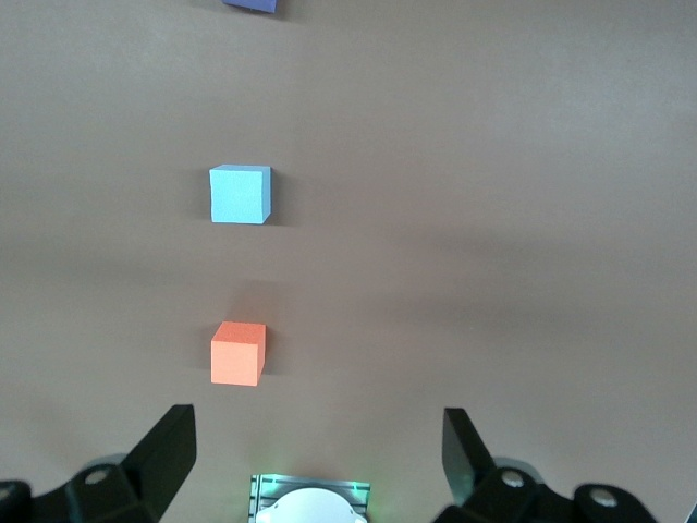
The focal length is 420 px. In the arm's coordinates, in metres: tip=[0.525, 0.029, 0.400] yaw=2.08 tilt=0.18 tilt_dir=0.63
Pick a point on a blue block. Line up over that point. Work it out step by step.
Blue block: pixel (241, 187)
Where the gripper would land: (332, 218)
Error right in the image ~ -0.100 m
Error up in the image ~ 0.049 m
Image right, in the arm's axes = (cos(yaw), sin(yaw)) = (cos(2.08), sin(2.08)) = (-0.487, 0.873)
Image up, in the arm's axes = (-sin(yaw), cos(yaw)) = (-0.873, -0.487)
Move = error right * image right + error up * image up = -0.100 * (-0.487, 0.873) + 0.049 * (-0.873, -0.487) = (0.006, -0.111) m
New position = tip + move = (0.525, 0.029) + (0.006, -0.111) = (0.531, -0.082) m
Length of the move = sqrt(0.006**2 + (-0.111)**2) = 0.111 m
Lined up before moving (within 0.02 m)? 0.111 >= 0.02, so no
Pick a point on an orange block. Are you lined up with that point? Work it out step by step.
Orange block: pixel (237, 343)
Where the gripper would land: (332, 218)
Error right in the image ~ -0.124 m
Error up in the image ~ -0.150 m
Image right, in the arm's axes = (cos(yaw), sin(yaw)) = (cos(2.08), sin(2.08)) = (-0.487, 0.873)
Image up, in the arm's axes = (-sin(yaw), cos(yaw)) = (-0.873, -0.487)
Move = error right * image right + error up * image up = -0.124 * (-0.487, 0.873) + (-0.150) * (-0.873, -0.487) = (0.191, -0.035) m
New position = tip + move = (0.525, 0.029) + (0.191, -0.035) = (0.716, -0.006) m
Length of the move = sqrt(0.191**2 + (-0.035)**2) = 0.194 m
Lined up (within 0.02 m)? 0.194 >= 0.02, so no
